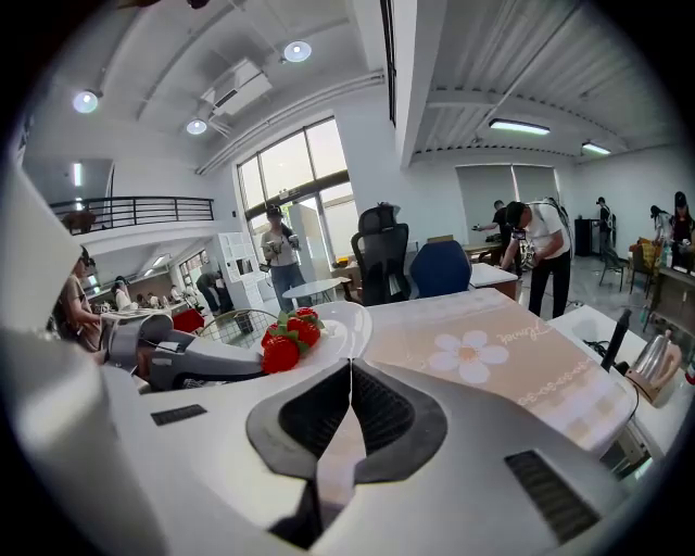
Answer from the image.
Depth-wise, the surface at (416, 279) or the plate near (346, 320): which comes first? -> The plate near (346, 320).
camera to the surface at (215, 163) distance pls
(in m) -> 3.810 metres.
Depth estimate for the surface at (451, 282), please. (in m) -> 1.039 metres.
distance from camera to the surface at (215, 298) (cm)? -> 371.6 centimetres.
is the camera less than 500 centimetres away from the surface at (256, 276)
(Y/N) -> Y.
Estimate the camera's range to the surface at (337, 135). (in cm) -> 359.0 centimetres.
